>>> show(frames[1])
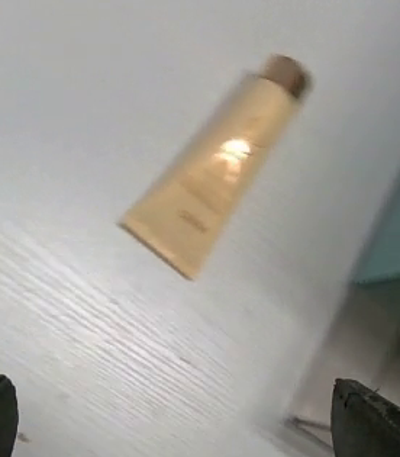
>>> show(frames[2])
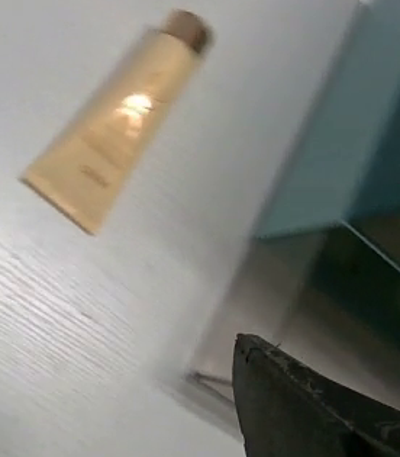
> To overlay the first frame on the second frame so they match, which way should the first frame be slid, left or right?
left
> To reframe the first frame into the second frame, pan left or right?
right
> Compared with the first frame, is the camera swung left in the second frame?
no
